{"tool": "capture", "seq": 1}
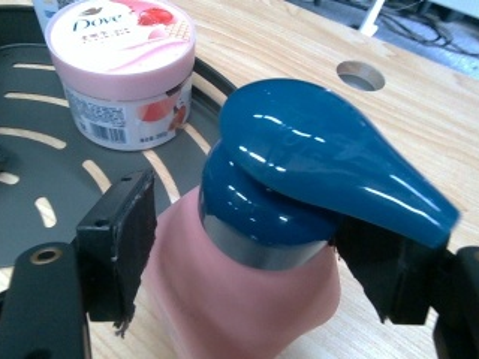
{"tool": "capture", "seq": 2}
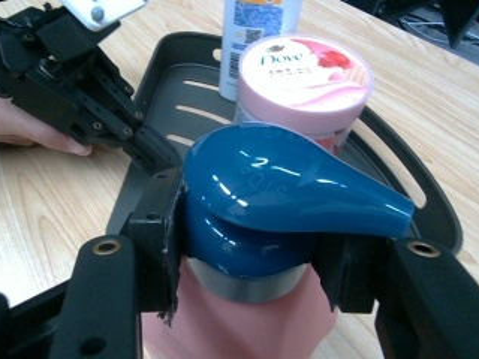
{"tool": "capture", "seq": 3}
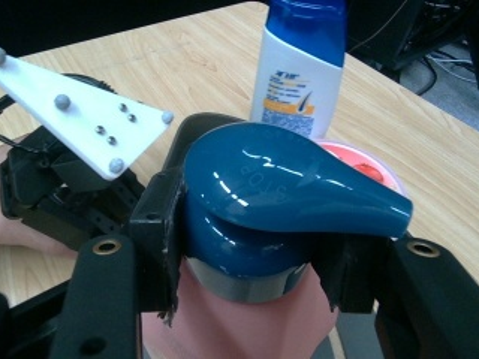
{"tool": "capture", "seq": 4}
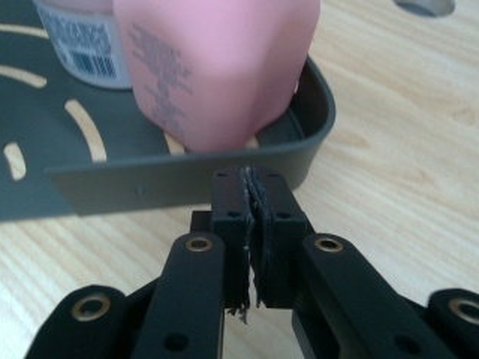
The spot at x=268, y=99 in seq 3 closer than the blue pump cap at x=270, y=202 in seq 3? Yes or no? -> No
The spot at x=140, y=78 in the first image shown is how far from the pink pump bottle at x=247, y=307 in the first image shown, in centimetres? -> About 14.2 cm
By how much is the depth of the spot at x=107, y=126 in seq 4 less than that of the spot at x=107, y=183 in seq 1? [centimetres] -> 4.3 cm
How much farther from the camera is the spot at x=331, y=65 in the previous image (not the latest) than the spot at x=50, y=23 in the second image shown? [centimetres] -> 3.9 cm
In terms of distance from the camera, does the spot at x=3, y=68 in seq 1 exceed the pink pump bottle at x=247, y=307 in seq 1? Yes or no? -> Yes
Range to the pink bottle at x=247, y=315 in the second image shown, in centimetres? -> About 9.4 cm
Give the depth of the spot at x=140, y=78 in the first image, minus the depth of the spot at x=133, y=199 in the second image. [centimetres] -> -5.2 cm
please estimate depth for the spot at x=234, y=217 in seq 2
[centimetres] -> About 7.6 cm
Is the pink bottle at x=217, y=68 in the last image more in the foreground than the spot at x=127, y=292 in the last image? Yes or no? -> Yes
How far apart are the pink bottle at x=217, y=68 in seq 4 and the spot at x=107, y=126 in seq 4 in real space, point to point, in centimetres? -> About 9.2 cm
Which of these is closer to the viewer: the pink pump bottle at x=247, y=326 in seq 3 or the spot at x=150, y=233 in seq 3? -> The spot at x=150, y=233 in seq 3
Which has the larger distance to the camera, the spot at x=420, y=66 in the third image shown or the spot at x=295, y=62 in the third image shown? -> The spot at x=420, y=66 in the third image shown
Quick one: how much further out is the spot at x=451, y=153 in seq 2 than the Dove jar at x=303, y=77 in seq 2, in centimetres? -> About 7.0 cm
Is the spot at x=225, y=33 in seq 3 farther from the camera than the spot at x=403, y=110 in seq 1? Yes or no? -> Yes
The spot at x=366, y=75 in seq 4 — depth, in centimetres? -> About 21.7 cm
